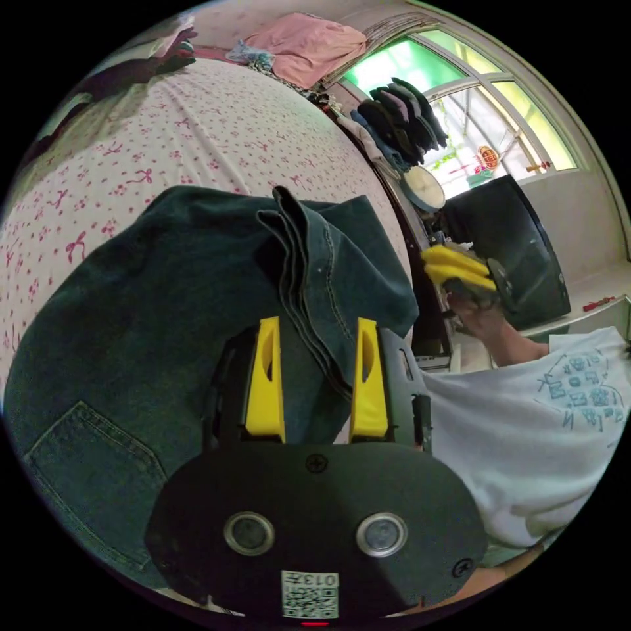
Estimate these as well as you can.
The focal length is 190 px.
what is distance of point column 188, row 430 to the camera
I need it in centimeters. 11.6 centimeters
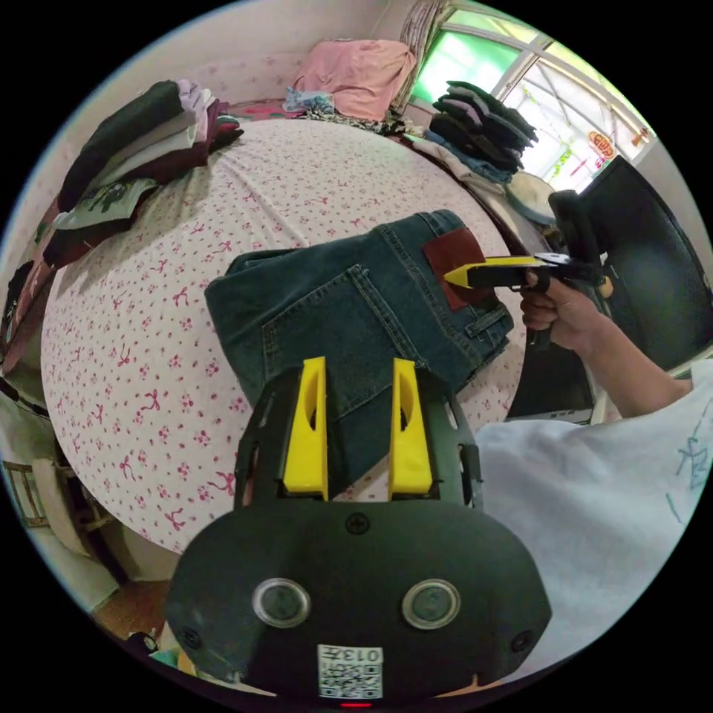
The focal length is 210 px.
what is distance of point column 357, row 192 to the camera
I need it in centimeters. 41.4 centimeters
